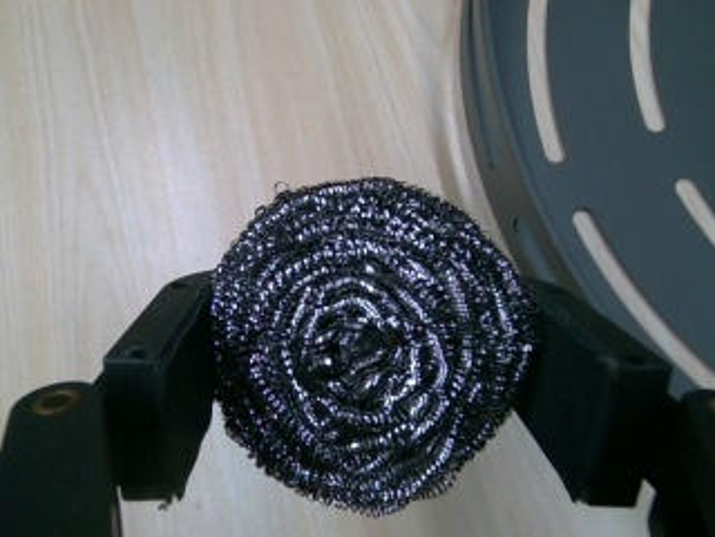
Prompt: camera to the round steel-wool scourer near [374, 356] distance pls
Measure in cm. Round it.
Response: 7 cm.

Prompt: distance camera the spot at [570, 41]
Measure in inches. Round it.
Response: 8 in.

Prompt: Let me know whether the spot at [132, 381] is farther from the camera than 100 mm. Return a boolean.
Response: False

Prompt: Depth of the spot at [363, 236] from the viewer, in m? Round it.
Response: 0.07 m.

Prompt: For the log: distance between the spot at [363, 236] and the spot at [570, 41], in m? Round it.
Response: 0.19 m.

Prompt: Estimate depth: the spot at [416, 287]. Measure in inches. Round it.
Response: 3 in.

